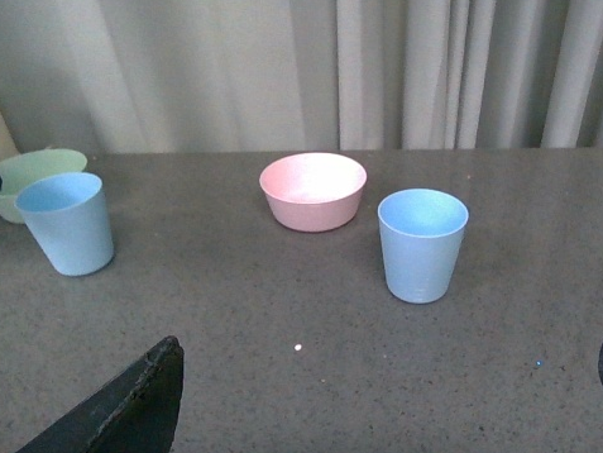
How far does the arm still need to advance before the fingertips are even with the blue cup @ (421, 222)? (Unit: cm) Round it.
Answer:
34 cm
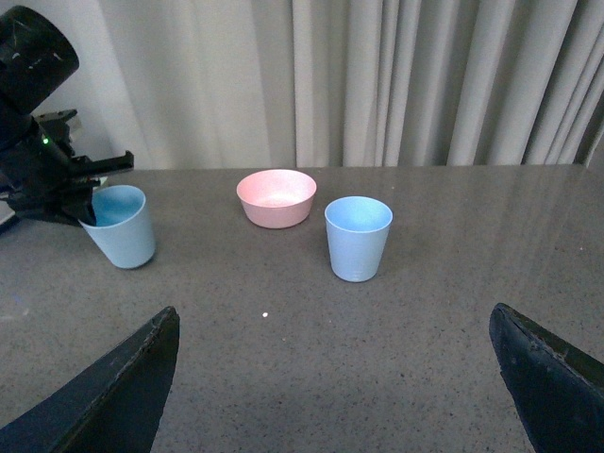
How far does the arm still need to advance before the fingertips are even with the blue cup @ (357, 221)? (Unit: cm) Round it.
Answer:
34 cm
